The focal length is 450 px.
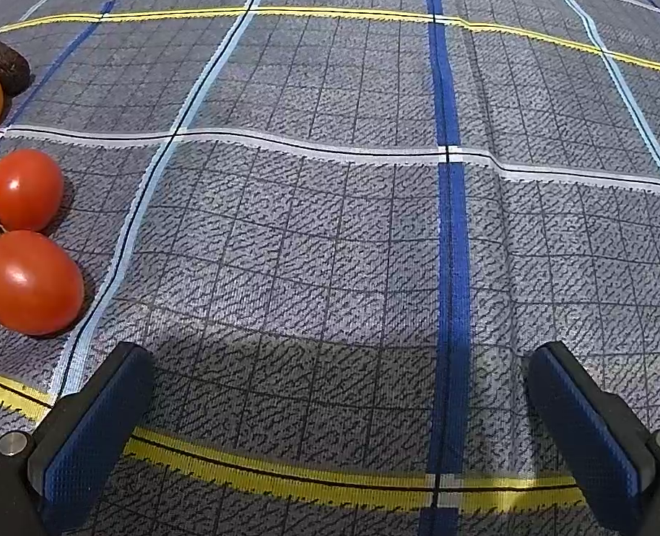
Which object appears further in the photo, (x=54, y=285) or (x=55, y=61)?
(x=55, y=61)

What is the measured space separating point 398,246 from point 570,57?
16.0 cm

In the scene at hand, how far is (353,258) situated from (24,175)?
0.375 feet

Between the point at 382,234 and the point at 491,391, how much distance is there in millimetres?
57

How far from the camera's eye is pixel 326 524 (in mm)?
94

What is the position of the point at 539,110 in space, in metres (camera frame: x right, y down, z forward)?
(0.091, -0.066, 0.167)

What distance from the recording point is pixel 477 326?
0.12 meters

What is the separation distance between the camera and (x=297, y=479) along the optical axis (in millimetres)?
100

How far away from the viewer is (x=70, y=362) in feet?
0.37

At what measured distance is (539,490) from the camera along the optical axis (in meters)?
0.09

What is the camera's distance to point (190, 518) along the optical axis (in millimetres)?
94

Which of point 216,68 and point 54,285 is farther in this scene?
point 216,68

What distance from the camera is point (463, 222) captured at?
5.39 inches

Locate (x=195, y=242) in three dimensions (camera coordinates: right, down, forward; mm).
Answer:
(-42, -8, 135)

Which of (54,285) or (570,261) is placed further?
(570,261)

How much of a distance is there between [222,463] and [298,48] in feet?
0.59

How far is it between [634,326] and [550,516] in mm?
64

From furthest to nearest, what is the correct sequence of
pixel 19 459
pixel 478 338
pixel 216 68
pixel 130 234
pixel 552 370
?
pixel 216 68, pixel 130 234, pixel 478 338, pixel 552 370, pixel 19 459

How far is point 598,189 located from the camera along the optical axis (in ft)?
0.47

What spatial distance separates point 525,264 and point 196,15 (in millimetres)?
217

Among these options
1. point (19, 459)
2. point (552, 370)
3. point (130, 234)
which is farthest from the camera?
point (130, 234)

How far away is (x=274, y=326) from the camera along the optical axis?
121 mm

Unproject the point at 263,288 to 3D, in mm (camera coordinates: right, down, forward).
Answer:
(-19, 6, 127)
